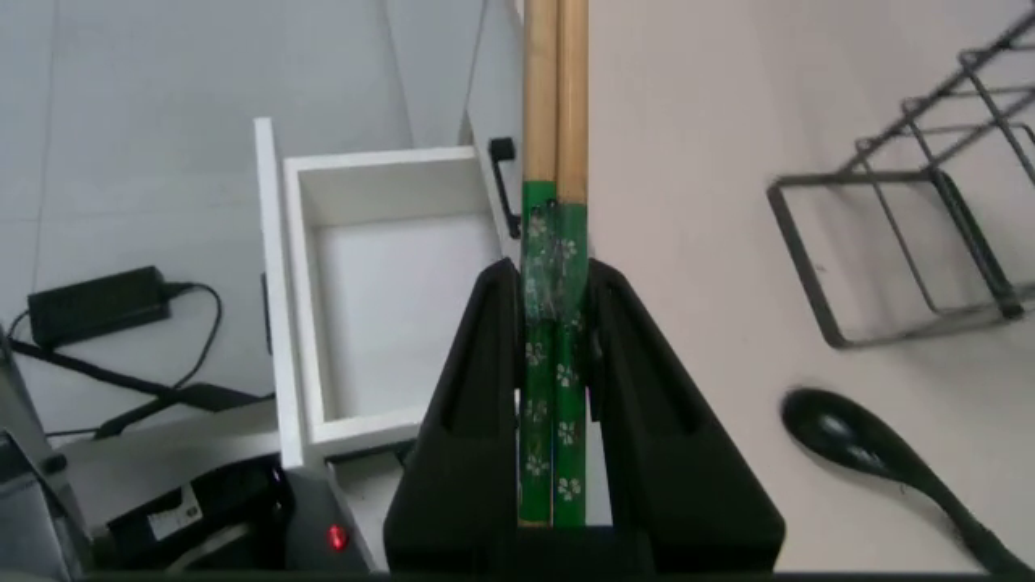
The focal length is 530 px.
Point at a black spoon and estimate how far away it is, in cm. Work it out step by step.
Position in the image: (856, 437)
Endpoints: (786, 394), (998, 539)
Apparent size = sqrt((998 - 786)^2 + (539 - 394)^2) = 257 px
Physical size: about 13.8 cm
Distance = focal length * physical size / apparent size = 530 * 13.8 / 257 = 28.5 cm
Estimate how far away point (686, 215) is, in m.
0.338
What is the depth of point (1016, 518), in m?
0.311
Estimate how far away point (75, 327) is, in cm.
94.0
